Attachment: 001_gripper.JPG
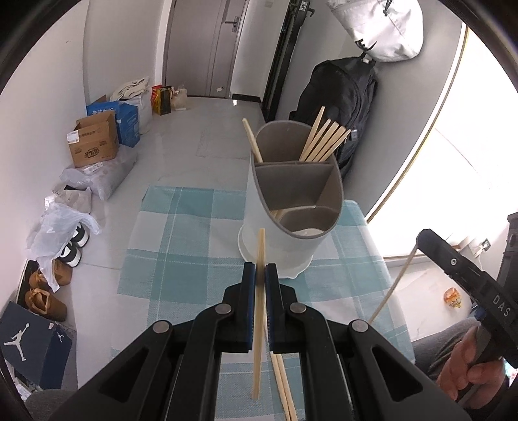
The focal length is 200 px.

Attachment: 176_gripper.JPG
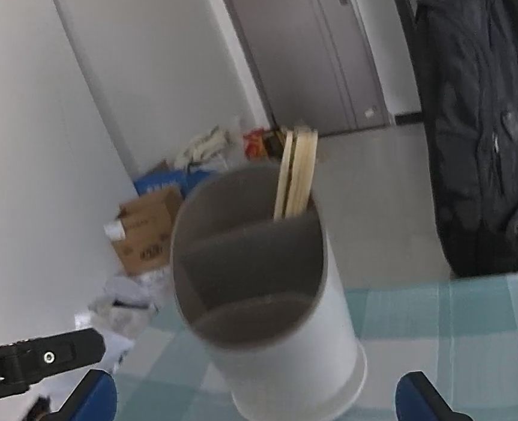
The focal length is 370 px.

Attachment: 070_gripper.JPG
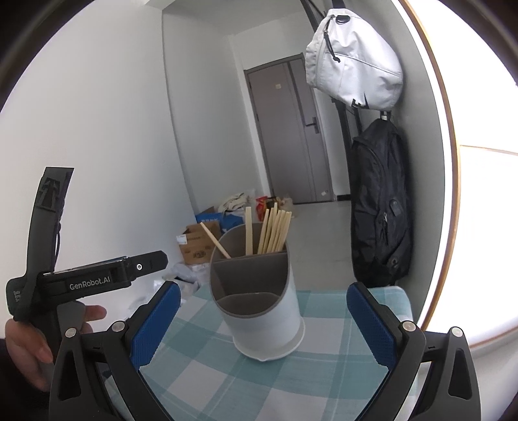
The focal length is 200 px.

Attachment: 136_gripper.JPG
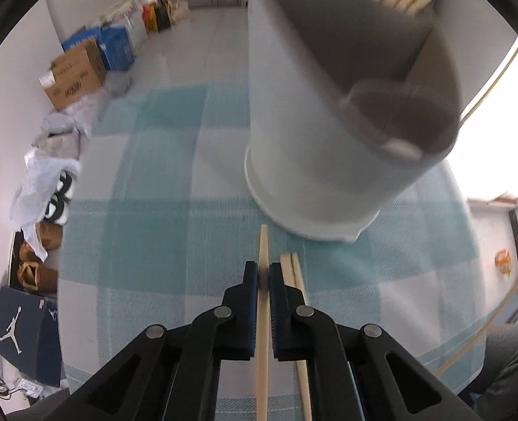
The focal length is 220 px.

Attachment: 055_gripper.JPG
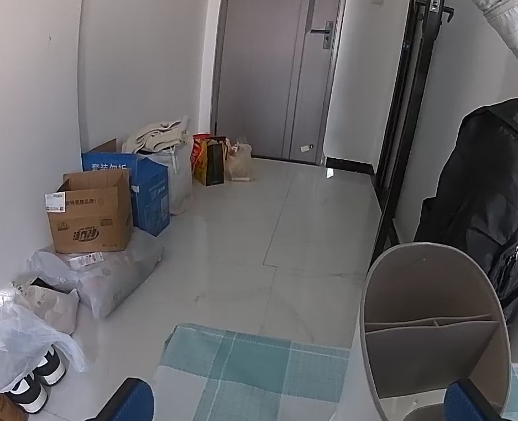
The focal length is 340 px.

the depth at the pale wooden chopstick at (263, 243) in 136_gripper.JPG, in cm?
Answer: Approx. 14.0cm
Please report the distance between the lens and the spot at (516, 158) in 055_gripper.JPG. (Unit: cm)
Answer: Approx. 36.6cm
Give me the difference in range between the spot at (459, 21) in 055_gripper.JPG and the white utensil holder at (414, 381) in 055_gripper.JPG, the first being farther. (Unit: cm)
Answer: Approx. 69.5cm
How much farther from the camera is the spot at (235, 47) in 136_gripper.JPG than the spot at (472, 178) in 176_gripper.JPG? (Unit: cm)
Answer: 57.9cm
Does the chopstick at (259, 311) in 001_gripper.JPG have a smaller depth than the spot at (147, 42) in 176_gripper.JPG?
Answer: Yes
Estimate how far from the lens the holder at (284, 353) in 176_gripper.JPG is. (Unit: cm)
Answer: Approx. 20.3cm
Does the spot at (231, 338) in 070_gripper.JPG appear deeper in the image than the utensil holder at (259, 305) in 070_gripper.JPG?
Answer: Yes
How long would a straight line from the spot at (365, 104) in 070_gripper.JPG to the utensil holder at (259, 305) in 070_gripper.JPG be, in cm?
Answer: Approx. 45.3cm
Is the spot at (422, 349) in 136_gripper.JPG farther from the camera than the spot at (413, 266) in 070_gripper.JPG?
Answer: No
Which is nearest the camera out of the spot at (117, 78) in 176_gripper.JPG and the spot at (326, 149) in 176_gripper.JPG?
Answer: The spot at (117, 78) in 176_gripper.JPG
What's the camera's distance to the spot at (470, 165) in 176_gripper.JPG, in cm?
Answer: Approx. 40.9cm
